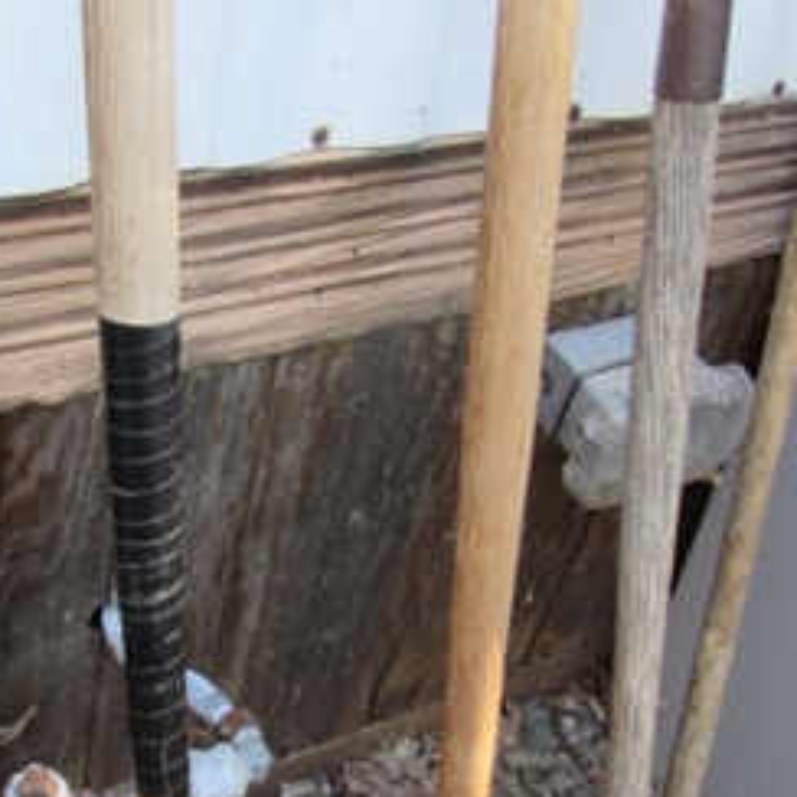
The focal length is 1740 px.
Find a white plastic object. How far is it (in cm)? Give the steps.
Location: (609, 409)
Endpoints: (540, 400), (746, 426)
Size in pixels = √((746 − 540)² + (426 − 400)²) = 208 px
Actual size ≈ 15.0 cm
Distance from the camera = focal length × actual size ÷ size in pixels = 1740 × 15.0 ÷ 208 = 125.5 cm
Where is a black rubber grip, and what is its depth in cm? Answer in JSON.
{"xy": [151, 547], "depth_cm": 84.8}
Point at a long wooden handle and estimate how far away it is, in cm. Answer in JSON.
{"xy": [491, 498], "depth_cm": 91.0}
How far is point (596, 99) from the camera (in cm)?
114.5
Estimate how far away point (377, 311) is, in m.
1.165
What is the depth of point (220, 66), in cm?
97.7
